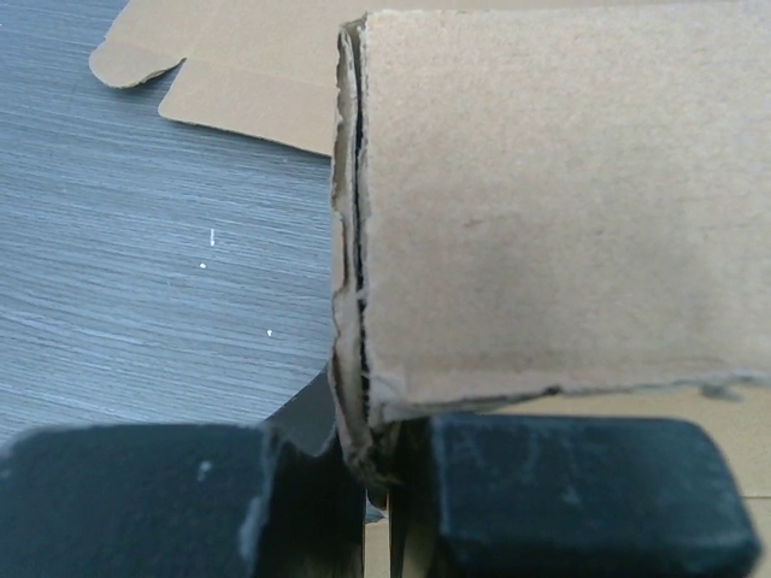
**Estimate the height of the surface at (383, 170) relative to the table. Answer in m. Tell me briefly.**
It's 0.174 metres up.

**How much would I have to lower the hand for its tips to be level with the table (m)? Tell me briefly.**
I'd estimate 0.084 metres.

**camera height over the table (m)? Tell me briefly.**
The camera is at 0.229 metres.

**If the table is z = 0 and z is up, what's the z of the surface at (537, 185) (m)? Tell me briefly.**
It's 0.172 metres up.

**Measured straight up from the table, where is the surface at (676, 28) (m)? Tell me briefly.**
It's 0.175 metres up.

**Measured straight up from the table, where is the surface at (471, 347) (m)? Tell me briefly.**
Its height is 0.171 metres.

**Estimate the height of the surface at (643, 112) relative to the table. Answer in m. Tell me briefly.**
Its height is 0.173 metres.

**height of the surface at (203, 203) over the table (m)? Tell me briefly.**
It's 0.000 metres up.

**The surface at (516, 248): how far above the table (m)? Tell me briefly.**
Its height is 0.171 metres.

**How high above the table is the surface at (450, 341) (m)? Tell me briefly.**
Its height is 0.171 metres.

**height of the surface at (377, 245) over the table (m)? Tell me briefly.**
Its height is 0.172 metres.

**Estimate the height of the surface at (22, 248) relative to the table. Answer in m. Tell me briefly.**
Its height is 0.000 metres.

